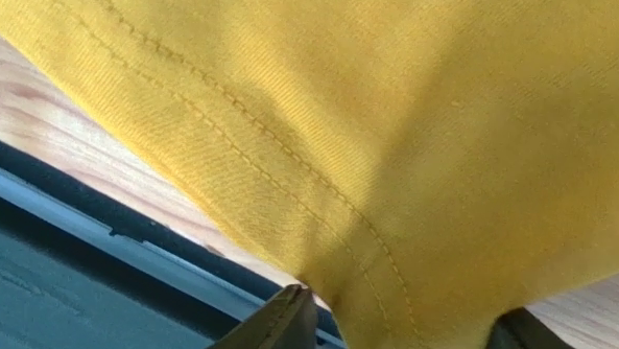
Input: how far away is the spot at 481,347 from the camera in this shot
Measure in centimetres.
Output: 13.6 centimetres from the camera.
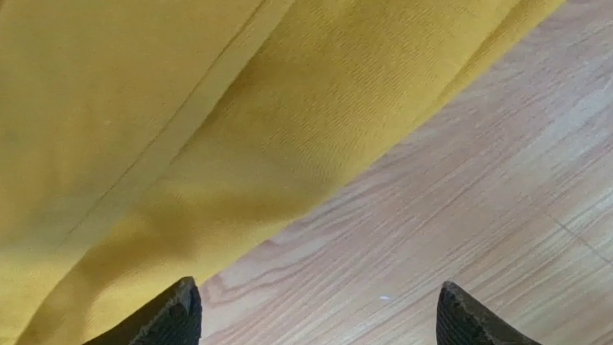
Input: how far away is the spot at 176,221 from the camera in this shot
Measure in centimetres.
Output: 16.2 centimetres from the camera.
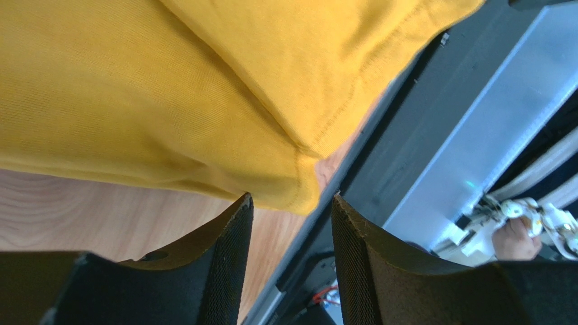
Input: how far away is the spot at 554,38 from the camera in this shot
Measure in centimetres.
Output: 31.2 centimetres from the camera.
